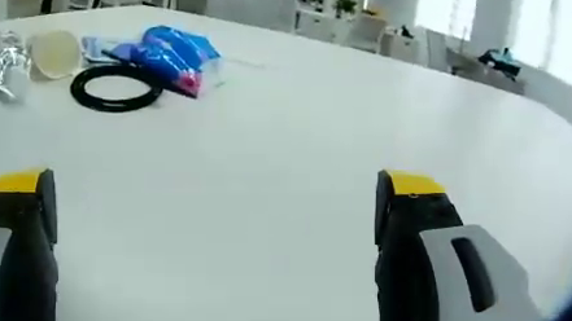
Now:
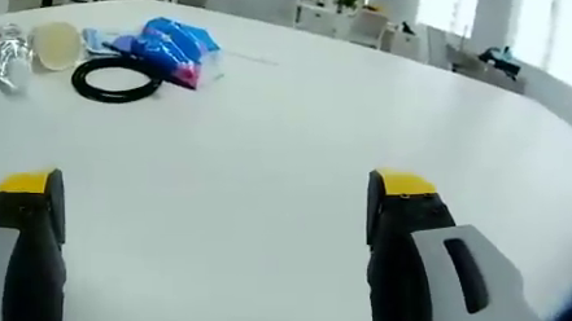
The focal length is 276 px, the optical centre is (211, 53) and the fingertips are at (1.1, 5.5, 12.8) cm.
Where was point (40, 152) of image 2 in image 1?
[37, 156]
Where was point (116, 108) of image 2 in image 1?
[116, 116]
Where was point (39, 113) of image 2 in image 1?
[38, 121]
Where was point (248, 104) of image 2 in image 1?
[250, 111]
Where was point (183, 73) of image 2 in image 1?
[184, 81]
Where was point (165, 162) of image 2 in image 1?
[167, 171]
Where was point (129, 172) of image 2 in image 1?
[129, 182]
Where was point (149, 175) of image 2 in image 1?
[151, 185]
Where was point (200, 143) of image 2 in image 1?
[203, 151]
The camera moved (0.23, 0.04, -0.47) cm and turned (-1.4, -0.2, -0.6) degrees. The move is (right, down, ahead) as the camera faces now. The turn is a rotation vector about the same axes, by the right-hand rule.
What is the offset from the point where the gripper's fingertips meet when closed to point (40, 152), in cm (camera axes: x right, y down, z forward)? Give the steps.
Same point in image 1: (37, 156)
Lens distortion: too large to triangulate
Depth by eye ~ 19.8 cm
Right of the camera ~ -15.1 cm
Down from the camera ~ 8.8 cm
Offset = (right, down, depth) - fingertips = (-15.1, 8.8, 19.8) - (1.1, 5.5, 12.8) = (-16.2, 3.3, 7.0) cm
Between the fingers? no
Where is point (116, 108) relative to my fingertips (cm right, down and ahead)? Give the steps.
Same point in image 1: (116, 116)
Lens distortion: small
Corrected for the turn = (116, 116) rotated by (1.4, 0.2, 0.6) degrees = (117, 108)
Disparity in x = 117 - 116 = 1 px, too small to triangulate
Depth by eye ~ 30.3 cm
Right of the camera ~ -11.1 cm
Down from the camera ~ 6.4 cm
Offset = (right, down, depth) - fingertips = (-11.1, 6.4, 30.3) - (1.1, 5.5, 12.8) = (-12.2, 0.9, 17.5) cm
Between the fingers? no
